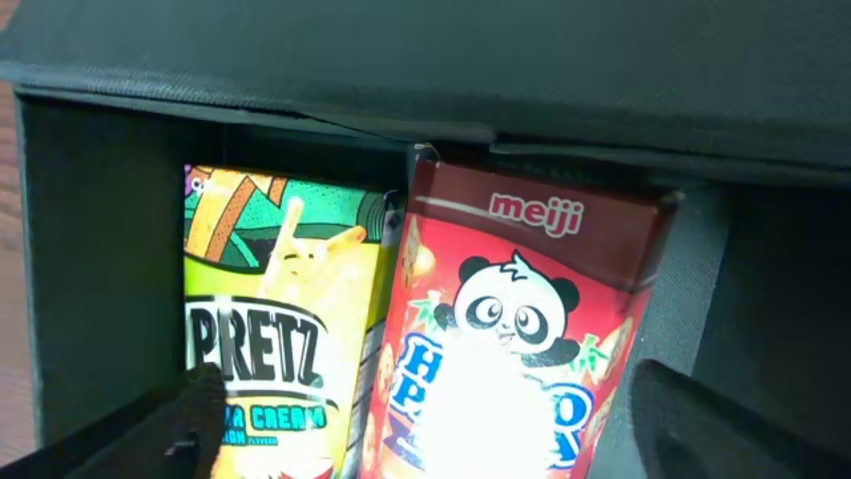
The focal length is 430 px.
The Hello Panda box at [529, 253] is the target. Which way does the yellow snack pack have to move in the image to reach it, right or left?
Right.
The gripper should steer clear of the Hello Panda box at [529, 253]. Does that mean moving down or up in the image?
Down.
